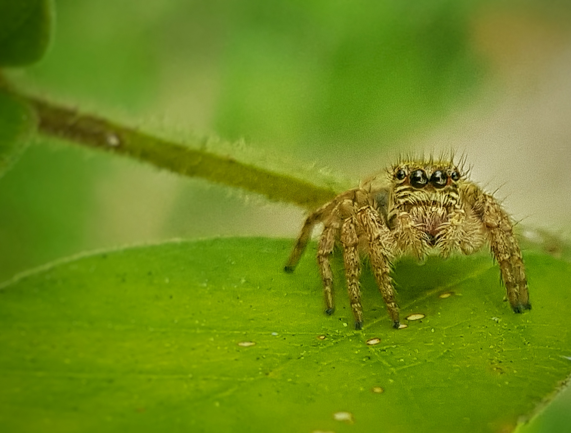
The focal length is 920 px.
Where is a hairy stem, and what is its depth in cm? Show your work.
Position in the image: (173, 156)
Edge pixels: (27, 99), (329, 200)
Span in pixels = sqrt((329 - 27)^2 + (200 - 99)^2) = 318 px
Physical span ≈ 1.3 cm
Distance from the camera = focal length * physical span / span in pixels = 920 * 1.3 / 318 = 3.8 cm
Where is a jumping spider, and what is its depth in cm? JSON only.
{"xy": [411, 230], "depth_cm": 3.9}
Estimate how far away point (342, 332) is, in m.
0.033
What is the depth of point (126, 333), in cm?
3.2
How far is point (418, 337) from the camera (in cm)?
3.3
